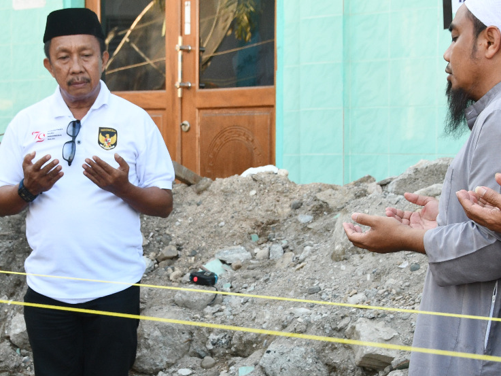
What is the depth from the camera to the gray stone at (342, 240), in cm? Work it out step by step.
Opposite edges: (344, 213), (342, 260)
Physical span across the line of sight ≈ 29.9 cm
Span in the image = √((344 - 342)² + (260 - 213)²) = 47 px
Focal length ≈ 840 px
Depth = focal length · physical span / span in the image = 840 · 29.9 / 47 = 534.4 cm
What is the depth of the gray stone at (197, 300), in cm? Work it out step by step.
Opposite edges: (173, 298), (213, 300)
Physical span across the line of sight ≈ 25.0 cm
Span in the image = √((213 - 173)² + (300 - 298)²) = 40 px
Depth = focal length · physical span / span in the image = 840 · 25.0 / 40 = 525.0 cm
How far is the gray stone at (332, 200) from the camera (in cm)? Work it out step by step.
Opposite edges: (315, 196), (353, 196)
Physical span across the line of sight ≈ 26.9 cm
Span in the image = 353 - 315 = 38 px
Depth = focal length · physical span / span in the image = 840 · 26.9 / 38 = 594.6 cm
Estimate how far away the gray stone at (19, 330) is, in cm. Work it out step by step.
Opposite edges: (15, 312), (22, 349)
Physical span across the line of sight ≈ 23.4 cm
Span in the image = √((22 - 15)² + (349 - 312)²) = 38 px
Depth = focal length · physical span / span in the image = 840 · 23.4 / 38 = 517.3 cm
